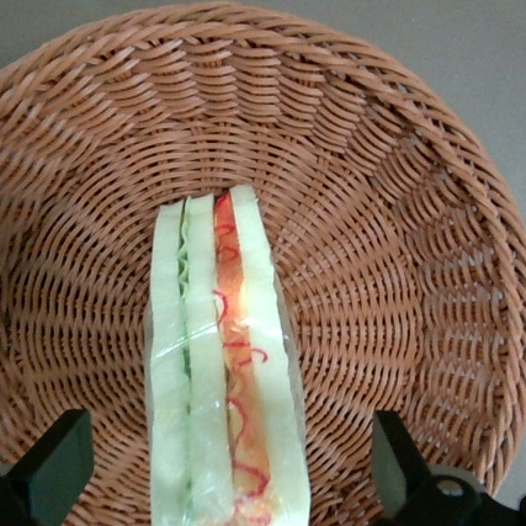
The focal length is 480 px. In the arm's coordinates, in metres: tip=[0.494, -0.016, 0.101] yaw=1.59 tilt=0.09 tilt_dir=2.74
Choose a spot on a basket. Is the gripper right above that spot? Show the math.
Basket: at (12, 286)
Where the gripper would land: (236, 420)
Gap right in the picture ≈ -0.117 m
Gap up in the picture ≈ 0.038 m
Picture right, in the arm's axes = (cos(yaw), sin(yaw)) = (cos(1.59), sin(1.59)) = (-0.019, 1.000)
Picture up, in the arm's axes = (-sin(yaw), cos(yaw)) = (-1.000, -0.019)
Move = gap right · picture right + gap up · picture up = -0.117 · (-0.019, 1.000) + 0.038 · (-1.000, -0.019) = (-0.036, -0.118) m
Target = tip + move = (0.494, -0.016) + (-0.036, -0.118) = (0.458, -0.134) m
Length of the move = √((-0.036)² + (-0.118)²) = 0.123 m
Lined up (within 0.02 m)? 0.123 ≥ 0.02, so no
